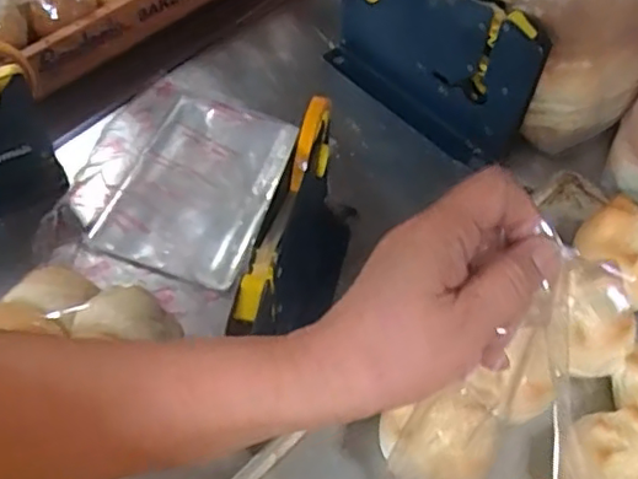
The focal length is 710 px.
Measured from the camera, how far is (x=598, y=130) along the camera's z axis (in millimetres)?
682

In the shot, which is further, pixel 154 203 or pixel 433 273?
pixel 154 203

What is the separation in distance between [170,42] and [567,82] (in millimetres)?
396

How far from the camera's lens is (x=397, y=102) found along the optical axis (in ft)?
2.46

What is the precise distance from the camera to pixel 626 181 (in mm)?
648

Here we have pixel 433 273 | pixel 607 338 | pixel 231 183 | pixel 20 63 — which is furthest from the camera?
pixel 231 183

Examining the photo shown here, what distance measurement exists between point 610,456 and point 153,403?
11.59 inches

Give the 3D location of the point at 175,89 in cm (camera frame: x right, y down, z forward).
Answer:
(-14.2, -14.8, 69.8)

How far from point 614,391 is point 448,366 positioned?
281 mm

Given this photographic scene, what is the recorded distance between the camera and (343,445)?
47.8 centimetres

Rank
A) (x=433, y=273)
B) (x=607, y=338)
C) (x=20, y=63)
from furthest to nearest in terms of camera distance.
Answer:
(x=20, y=63) > (x=607, y=338) > (x=433, y=273)

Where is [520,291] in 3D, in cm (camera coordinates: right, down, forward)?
(8.2, 2.1, 29.0)

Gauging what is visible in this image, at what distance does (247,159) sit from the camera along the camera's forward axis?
2.137 feet

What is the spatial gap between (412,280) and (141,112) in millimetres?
470

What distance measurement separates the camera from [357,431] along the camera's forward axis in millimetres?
483

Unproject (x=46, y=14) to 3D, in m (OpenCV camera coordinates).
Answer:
(-0.250, -0.207, 0.647)

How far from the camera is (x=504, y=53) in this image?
592mm

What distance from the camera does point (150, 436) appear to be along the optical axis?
291 millimetres

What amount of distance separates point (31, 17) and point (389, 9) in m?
0.33

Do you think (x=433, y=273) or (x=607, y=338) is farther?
(x=607, y=338)

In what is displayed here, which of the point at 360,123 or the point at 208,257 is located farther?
the point at 360,123

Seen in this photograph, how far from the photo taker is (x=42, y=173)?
0.64 meters

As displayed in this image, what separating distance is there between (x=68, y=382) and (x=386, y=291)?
13.3 cm
